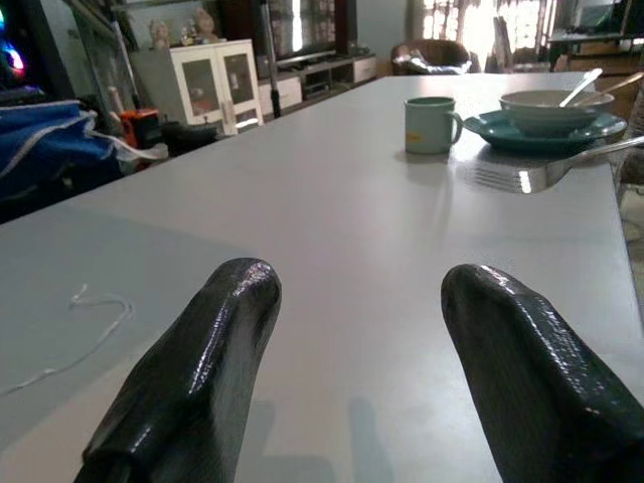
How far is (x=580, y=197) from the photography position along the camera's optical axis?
0.480 m

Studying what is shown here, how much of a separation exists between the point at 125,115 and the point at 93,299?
2.012 ft

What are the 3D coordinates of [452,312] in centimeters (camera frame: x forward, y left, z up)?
(10.1, -3.1, -1.8)

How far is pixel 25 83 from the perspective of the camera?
101.7 centimetres

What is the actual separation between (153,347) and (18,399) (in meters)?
0.276

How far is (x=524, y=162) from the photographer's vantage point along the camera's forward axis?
23.30 inches

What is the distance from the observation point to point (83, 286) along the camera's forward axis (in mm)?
387

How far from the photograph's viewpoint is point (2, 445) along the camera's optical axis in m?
0.237

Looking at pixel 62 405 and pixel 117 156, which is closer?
pixel 62 405

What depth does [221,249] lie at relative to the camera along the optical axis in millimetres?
431

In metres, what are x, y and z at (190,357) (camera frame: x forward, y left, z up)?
(0.063, 0.021, -0.018)

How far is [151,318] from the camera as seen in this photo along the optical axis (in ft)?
1.095

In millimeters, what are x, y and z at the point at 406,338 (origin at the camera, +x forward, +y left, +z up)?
(287, -55, -68)

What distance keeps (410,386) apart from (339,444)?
2.24 inches

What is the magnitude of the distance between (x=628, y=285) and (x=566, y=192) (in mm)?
197

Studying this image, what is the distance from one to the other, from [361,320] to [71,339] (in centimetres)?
22.6

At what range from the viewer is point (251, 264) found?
0.323 ft

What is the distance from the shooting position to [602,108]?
0.596m

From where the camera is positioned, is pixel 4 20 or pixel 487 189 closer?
pixel 487 189

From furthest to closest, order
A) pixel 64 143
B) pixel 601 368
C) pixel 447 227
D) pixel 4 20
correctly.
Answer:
pixel 4 20 → pixel 64 143 → pixel 447 227 → pixel 601 368

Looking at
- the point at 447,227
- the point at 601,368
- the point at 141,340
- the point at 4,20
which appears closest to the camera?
the point at 601,368

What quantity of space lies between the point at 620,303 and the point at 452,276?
11.04 inches
